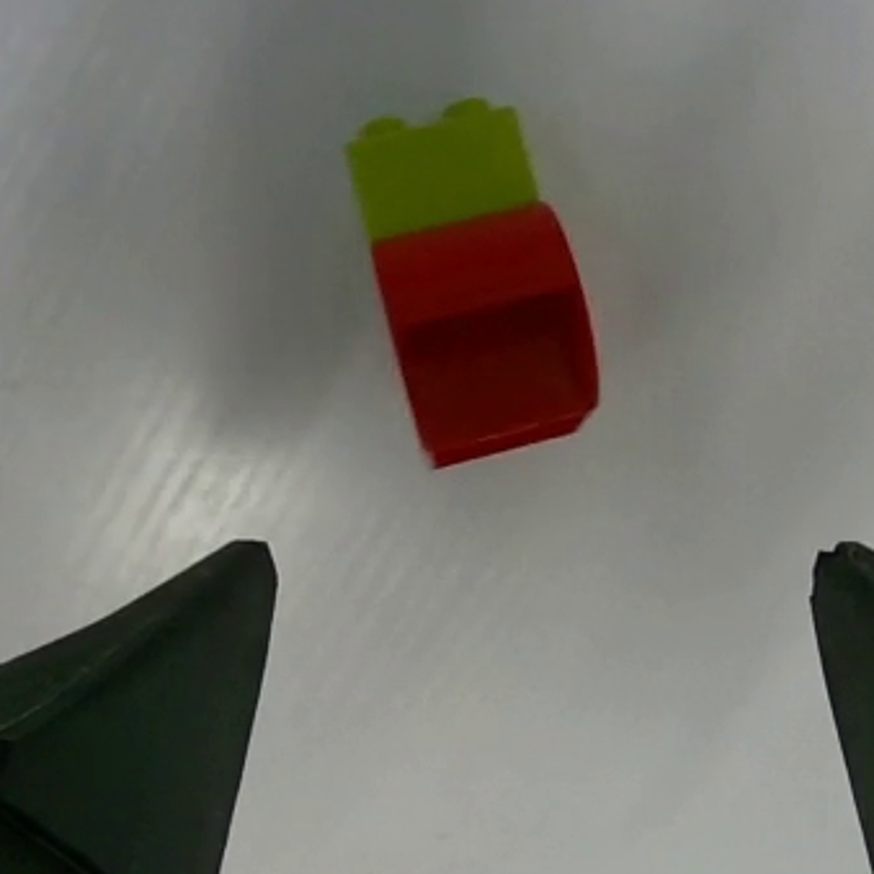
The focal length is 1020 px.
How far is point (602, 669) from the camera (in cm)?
25.2
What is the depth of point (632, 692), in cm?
25.5
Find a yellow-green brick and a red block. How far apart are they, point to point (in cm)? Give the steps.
Yellow-green brick: at (449, 171), depth ~ 18.1 cm
Red block: at (483, 295), depth ~ 16.4 cm
Offset across the image ~ 2.5 cm
Depth offset = 18.1 - 16.4 = 1.7 cm
Distance = sqrt(offset across the image**2 + depth offset**2) = sqrt(2.5**2 + 1.7**2) = 3.0 cm
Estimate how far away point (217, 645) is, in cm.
12.8
